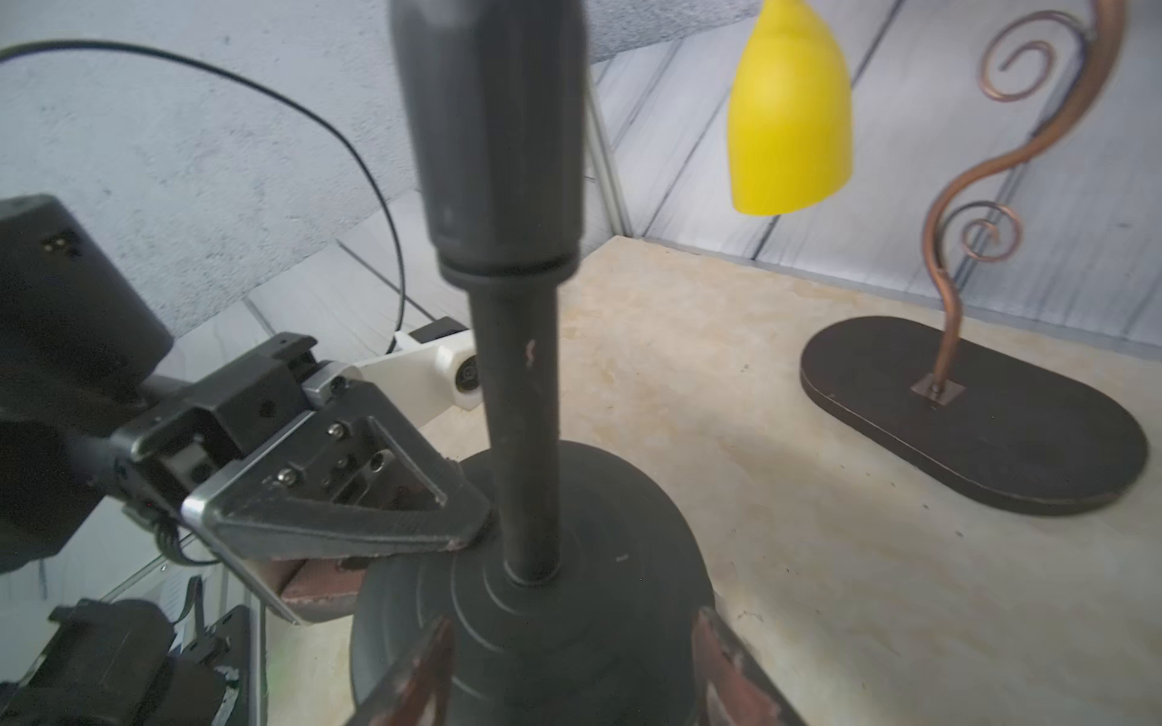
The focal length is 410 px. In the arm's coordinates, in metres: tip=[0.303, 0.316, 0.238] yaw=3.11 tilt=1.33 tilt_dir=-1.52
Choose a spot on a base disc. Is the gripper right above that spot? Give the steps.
Base disc: pixel (571, 651)
Where the gripper would land: (607, 657)
Gap right in the image: about -0.009 m
Gap up in the image: about 0.001 m
Image right, in the arm's axes = (cos(yaw), sin(yaw)) = (cos(3.11), sin(3.11)) = (-1.000, 0.032)
Image up, in the arm's axes = (-sin(yaw), cos(yaw)) = (-0.032, -1.000)
Move = gap right * image right + gap up * image up = -0.009 * (-1.000, 0.032) + 0.001 * (-0.032, -1.000) = (0.009, -0.001) m
Goal = tip + move = (0.303, 0.316) + (0.009, -0.001) = (0.312, 0.315) m
Length of the move = sqrt(0.009^2 + (-0.001)^2) = 0.009 m
Lined up (within 0.02 m)? 0.009 < 0.02, so yes
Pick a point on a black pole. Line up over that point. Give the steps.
Black pole: pixel (490, 58)
Where the gripper would land: (607, 657)
Gap right in the image: about 0.022 m (as if seen from straight overhead; perspective puts the point's pixel left of the landing spot)
Gap up in the image: about 0.019 m
Image right, in the arm's axes = (cos(yaw), sin(yaw)) = (cos(3.11), sin(3.11)) = (-1.000, 0.032)
Image up, in the arm's axes = (-sin(yaw), cos(yaw)) = (-0.032, -1.000)
Move = gap right * image right + gap up * image up = 0.022 * (-1.000, 0.032) + 0.019 * (-0.032, -1.000) = (-0.023, -0.018) m
Goal = tip + move = (0.303, 0.316) + (-0.023, -0.018) = (0.280, 0.298) m
Length of the move = sqrt((-0.023)^2 + (-0.018)^2) = 0.029 m
Lined up to begin with (within 0.02 m)? 0.029 >= 0.02, so no
